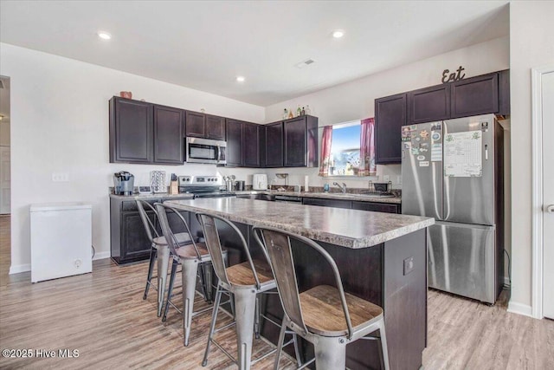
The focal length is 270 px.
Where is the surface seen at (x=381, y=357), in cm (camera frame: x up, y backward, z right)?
(-76, -120, 46)

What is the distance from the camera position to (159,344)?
193 cm

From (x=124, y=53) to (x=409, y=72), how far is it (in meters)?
3.89

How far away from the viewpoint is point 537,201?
92.4 inches

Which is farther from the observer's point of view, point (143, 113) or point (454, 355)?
point (143, 113)

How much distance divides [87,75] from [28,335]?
3377 millimetres

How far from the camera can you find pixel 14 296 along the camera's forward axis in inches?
107

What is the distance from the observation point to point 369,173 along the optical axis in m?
4.27

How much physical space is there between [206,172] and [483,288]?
4321mm

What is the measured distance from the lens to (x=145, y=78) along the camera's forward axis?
173 inches

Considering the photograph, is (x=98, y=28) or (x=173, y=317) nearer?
(x=173, y=317)

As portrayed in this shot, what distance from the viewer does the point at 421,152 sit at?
9.75 ft

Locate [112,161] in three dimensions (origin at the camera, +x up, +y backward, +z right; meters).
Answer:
(0.34, -3.93, -2.37)

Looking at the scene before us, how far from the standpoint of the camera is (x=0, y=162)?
25.9 feet

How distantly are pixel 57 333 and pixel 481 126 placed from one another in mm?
4015

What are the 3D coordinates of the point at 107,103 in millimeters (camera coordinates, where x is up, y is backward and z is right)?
(1215, -4059, -2526)

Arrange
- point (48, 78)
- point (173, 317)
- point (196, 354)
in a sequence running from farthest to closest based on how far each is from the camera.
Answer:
point (48, 78) > point (173, 317) > point (196, 354)

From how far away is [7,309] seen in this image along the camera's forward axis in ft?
7.97

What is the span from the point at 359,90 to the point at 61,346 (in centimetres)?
468

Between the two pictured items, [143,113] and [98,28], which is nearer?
[98,28]

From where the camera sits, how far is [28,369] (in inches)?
65.9

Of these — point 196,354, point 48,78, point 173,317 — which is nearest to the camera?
point 196,354

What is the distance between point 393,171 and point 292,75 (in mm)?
2135
